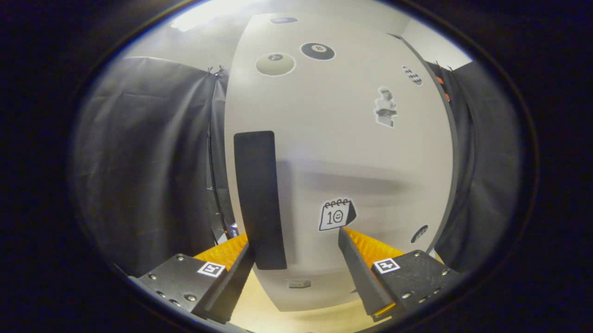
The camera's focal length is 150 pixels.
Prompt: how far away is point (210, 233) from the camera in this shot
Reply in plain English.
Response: Its depth is about 81.2 cm.

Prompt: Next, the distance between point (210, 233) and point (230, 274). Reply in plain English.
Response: Straight line: 100.7 cm.

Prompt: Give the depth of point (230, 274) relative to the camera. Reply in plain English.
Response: Approximately 6.7 cm.

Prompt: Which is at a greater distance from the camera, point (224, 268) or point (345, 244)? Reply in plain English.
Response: That's point (345, 244).

